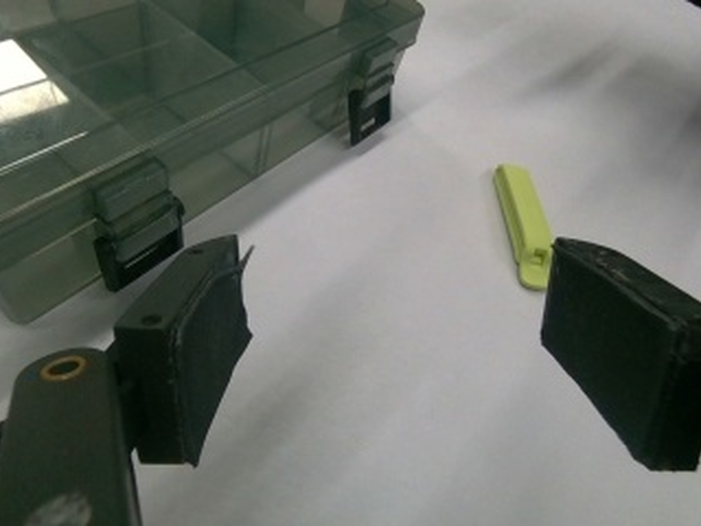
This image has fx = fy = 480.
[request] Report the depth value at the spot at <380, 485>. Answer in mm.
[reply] Roughly 138 millimeters.
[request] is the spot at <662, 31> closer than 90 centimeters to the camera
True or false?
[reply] true
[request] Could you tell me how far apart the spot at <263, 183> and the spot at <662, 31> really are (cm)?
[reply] That's roughly 39.4 centimeters.
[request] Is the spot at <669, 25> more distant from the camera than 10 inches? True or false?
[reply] true
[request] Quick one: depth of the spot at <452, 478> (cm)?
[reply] Looks like 14.4 centimeters.
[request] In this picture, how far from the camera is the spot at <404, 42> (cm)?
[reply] 20.9 centimeters.
